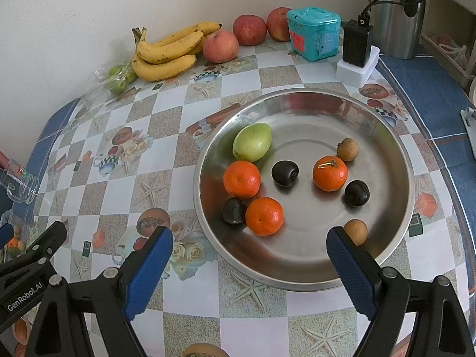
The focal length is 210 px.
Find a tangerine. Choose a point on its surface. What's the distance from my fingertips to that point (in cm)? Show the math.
Where the fingertips would meet: pixel (249, 229), depth: about 12.9 cm
Tangerine: pixel (329, 171), depth: about 20.0 cm
Ahead = object depth - fingertip depth = 20.0 - 12.9 = 7.1 cm
Right of the fingertips: about 7.9 cm
Down from the fingertips: about -3.6 cm
Distance = sqrt(ahead^2 + right^2 + down^2) = sqrt(7.1^2 + 7.9^2 + (-3.6)^2) = 11.2 cm
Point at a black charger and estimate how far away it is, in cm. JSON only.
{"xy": [358, 33], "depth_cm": 22.7}
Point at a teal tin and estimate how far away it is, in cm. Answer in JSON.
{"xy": [314, 28], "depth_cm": 28.3}
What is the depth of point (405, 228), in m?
0.151
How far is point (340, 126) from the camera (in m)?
0.257
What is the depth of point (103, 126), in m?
0.389
